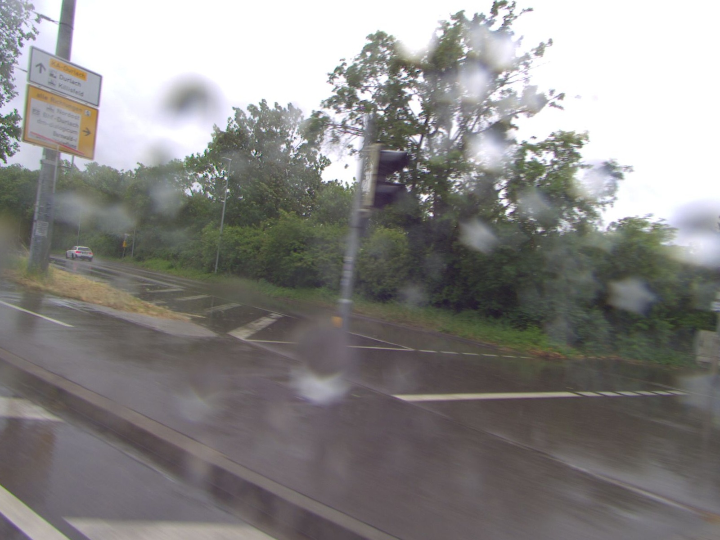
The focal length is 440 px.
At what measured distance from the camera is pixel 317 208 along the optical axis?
1554 inches

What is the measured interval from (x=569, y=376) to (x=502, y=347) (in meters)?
3.10

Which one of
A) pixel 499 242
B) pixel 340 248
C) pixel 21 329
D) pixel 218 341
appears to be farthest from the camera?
pixel 340 248

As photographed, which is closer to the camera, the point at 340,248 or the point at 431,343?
the point at 431,343

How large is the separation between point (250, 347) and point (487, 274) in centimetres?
1131

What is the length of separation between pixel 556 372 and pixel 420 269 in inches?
264

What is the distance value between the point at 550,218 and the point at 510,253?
198 centimetres

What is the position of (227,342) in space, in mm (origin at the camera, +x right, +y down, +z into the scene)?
(-2627, 1374, 8709)

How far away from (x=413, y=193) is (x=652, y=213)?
8526 mm

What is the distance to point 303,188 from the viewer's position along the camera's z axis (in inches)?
1844

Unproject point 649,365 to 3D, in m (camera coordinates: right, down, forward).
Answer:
(9.46, 3.01, 14.59)

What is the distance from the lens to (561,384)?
15.3m

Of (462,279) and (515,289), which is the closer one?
(515,289)

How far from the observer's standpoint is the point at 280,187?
37814 mm

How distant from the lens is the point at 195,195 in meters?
49.6

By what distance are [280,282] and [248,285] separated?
6.59 feet

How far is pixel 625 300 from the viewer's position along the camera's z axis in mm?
16517

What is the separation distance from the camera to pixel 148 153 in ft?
48.5

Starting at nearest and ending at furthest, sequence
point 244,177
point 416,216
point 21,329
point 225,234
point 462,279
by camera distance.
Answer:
point 21,329 → point 416,216 → point 462,279 → point 225,234 → point 244,177

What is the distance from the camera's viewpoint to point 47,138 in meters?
13.0

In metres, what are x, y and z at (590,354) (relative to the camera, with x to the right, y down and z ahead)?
(7.67, 2.71, 14.85)

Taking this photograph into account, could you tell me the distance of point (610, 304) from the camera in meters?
17.6
